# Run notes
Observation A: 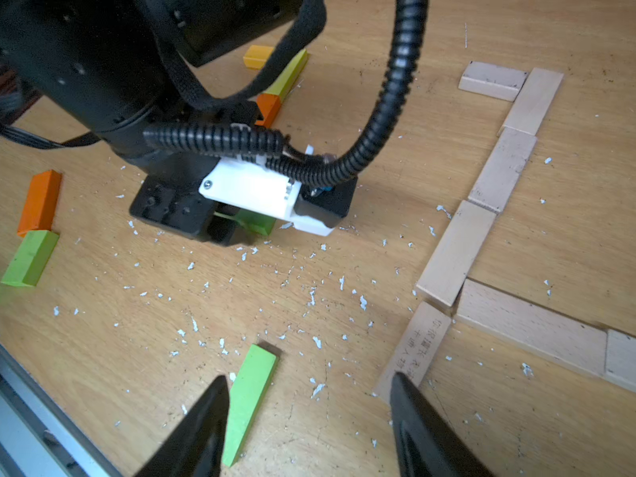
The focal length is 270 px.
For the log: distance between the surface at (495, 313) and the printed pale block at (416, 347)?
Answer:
6.4 cm.
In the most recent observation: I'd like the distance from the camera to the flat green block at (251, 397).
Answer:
20.4 cm.
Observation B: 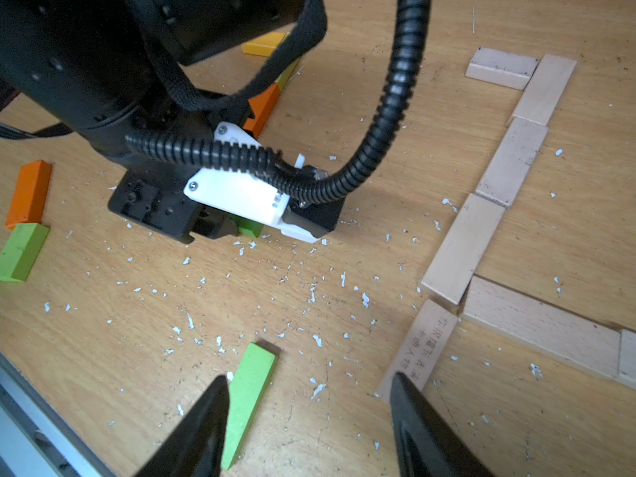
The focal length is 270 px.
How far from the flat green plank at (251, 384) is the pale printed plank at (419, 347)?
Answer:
12.6 cm.
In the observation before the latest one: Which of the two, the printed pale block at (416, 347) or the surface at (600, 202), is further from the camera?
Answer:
The surface at (600, 202).
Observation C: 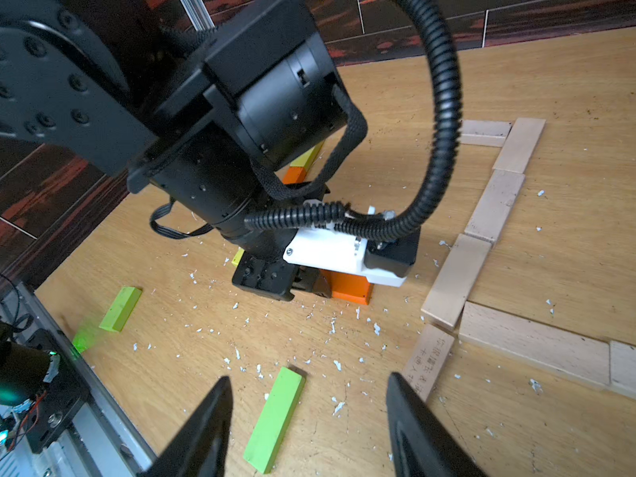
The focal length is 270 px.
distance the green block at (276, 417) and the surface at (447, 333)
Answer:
16.9 cm.
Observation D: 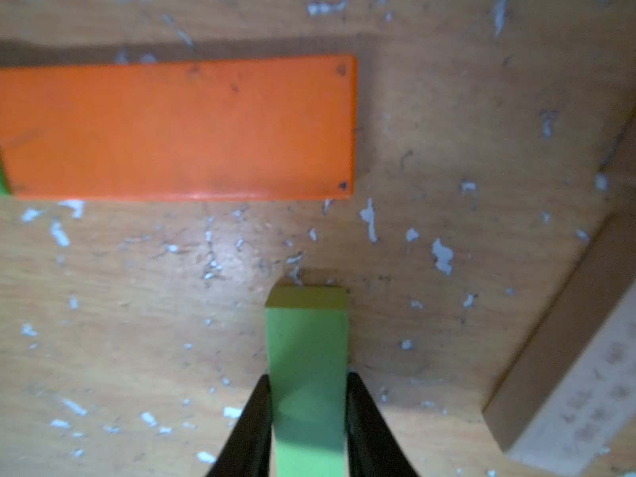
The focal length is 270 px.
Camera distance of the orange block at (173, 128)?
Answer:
6.1 cm.
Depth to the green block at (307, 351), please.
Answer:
8.0 cm.
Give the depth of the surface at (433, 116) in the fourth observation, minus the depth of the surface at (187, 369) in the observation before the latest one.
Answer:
-23.4 cm.
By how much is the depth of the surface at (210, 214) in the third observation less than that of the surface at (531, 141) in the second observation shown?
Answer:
8.2 cm.
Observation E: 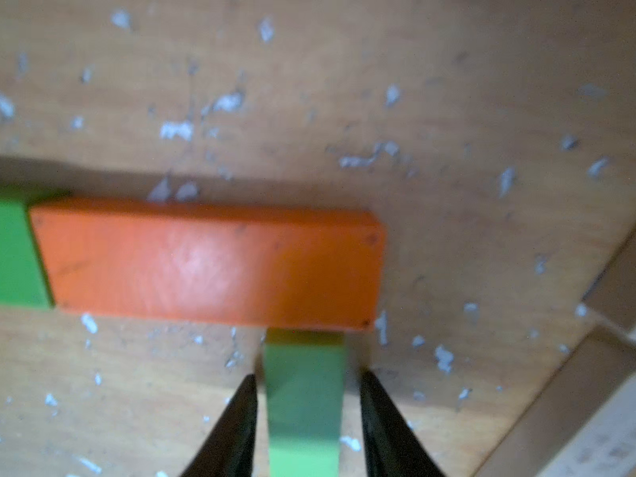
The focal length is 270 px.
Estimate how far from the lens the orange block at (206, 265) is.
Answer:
6.8 cm.
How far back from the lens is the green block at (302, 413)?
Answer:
8.7 cm.
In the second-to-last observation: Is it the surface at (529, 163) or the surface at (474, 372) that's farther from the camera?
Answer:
The surface at (474, 372).
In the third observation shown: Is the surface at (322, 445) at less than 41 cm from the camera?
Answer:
Yes.
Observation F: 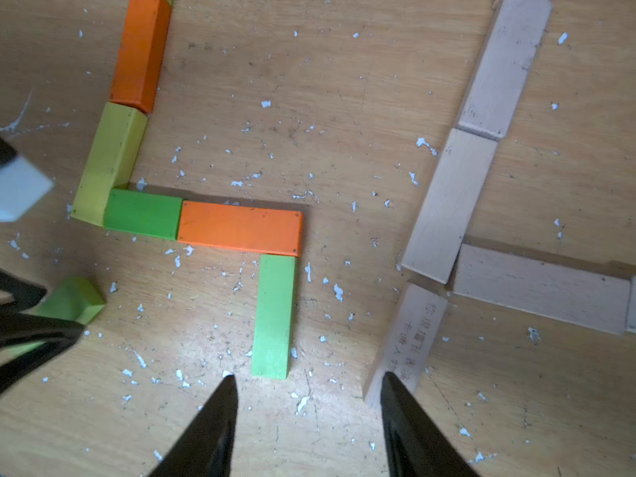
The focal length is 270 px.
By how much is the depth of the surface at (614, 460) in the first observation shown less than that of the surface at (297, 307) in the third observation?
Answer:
12.8 cm.
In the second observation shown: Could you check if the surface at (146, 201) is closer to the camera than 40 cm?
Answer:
Yes.
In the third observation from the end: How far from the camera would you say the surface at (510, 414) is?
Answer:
9.2 cm.
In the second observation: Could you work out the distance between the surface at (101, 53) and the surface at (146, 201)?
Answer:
8.1 cm.
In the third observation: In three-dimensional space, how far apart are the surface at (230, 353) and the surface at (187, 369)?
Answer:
5.9 cm.
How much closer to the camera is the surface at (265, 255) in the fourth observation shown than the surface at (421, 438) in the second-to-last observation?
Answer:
2.3 cm.
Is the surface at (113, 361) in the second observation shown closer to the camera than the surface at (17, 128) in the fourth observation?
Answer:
No.
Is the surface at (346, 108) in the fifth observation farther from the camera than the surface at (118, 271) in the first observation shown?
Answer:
No.
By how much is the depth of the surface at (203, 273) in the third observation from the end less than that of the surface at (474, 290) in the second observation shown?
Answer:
12.1 cm.
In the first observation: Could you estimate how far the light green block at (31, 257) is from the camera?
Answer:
28.2 cm.
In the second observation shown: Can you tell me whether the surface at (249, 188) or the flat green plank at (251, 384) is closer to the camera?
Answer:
The surface at (249, 188).
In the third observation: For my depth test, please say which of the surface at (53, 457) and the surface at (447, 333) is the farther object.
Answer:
The surface at (53, 457).
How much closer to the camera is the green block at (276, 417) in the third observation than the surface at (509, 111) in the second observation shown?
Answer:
4.4 cm.
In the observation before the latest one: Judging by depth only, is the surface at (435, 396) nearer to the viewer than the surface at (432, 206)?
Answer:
No.
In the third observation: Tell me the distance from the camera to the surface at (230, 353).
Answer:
29.9 cm.
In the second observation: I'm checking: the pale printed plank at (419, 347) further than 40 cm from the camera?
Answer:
No.
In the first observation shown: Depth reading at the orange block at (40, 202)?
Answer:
31.5 cm.
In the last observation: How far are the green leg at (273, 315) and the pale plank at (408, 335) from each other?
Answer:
8.6 cm.
